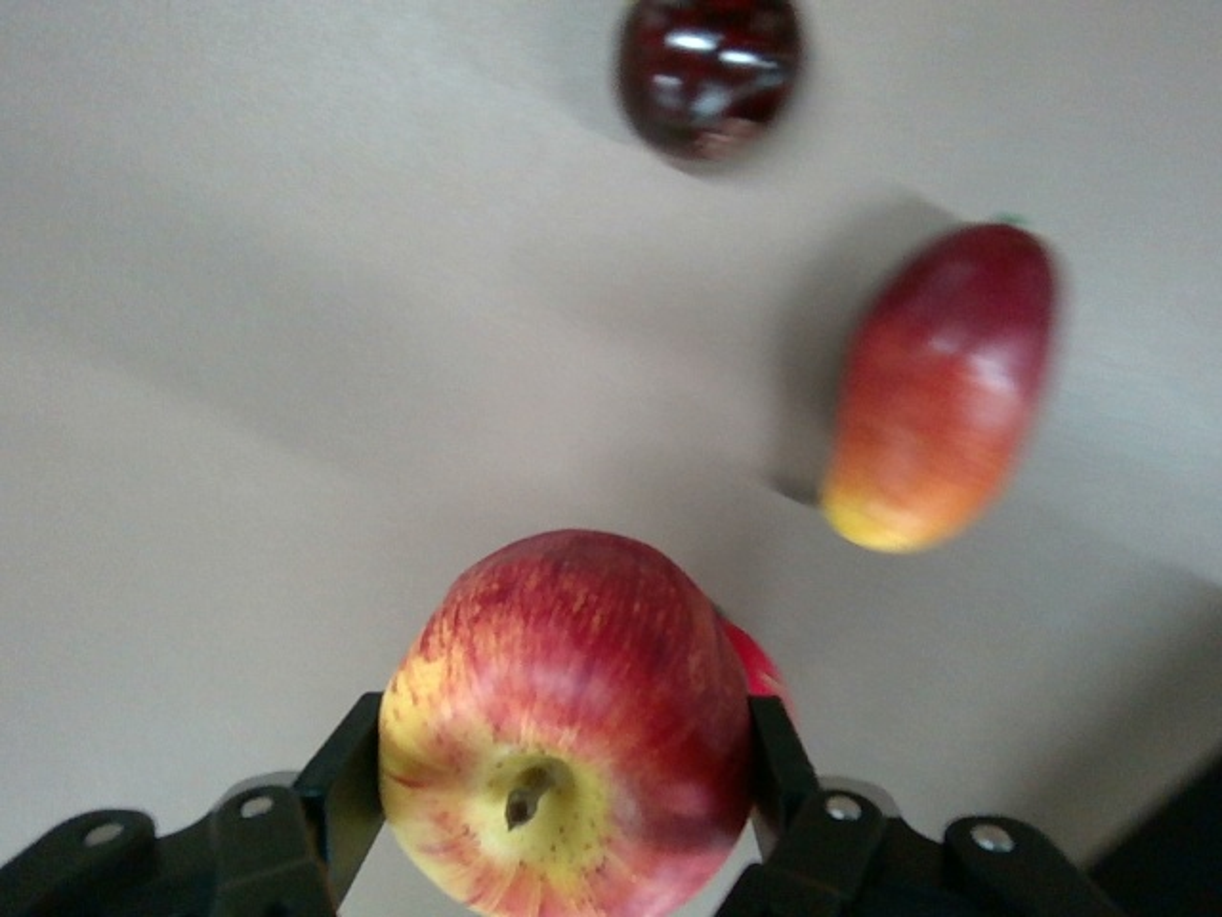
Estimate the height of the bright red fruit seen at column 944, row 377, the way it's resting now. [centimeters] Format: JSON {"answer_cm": 6}
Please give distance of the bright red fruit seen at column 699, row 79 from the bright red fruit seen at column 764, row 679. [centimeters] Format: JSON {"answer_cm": 21}
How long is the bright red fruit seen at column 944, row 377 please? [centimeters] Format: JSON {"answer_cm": 11}
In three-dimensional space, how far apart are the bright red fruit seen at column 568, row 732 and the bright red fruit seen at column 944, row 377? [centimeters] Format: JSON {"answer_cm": 18}
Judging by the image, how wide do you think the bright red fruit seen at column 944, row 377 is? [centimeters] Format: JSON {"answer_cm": 6}
